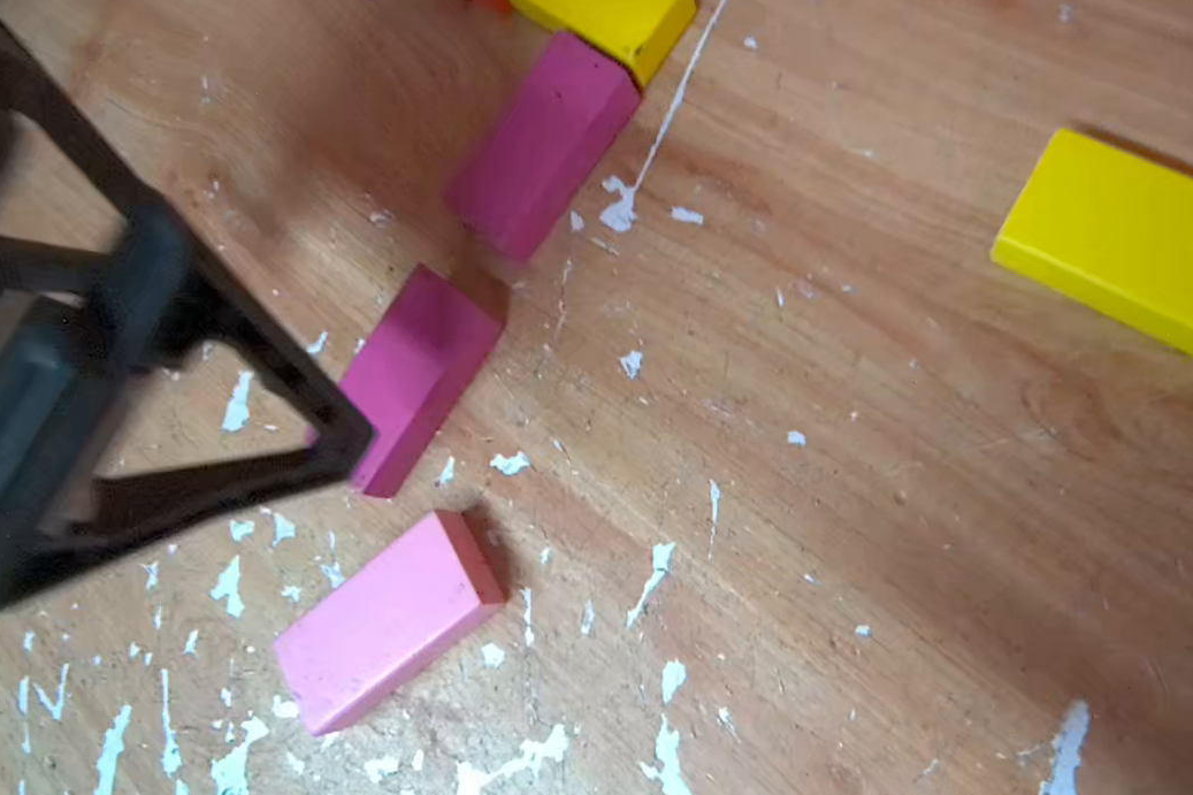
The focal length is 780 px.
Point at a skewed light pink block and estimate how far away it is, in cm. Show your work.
Location: (394, 620)
Edge pixels: (293, 695), (484, 544)
Apparent span = sqrt((484 - 293)**2 + (695 - 544)**2) = 243 px
Physical span ~ 6.7 cm
Distance from the camera = focal length * physical span / apparent span = 780 * 6.7 / 243 = 21.5 cm
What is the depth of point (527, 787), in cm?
20.9
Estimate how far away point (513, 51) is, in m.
0.26
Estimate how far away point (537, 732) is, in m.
0.21
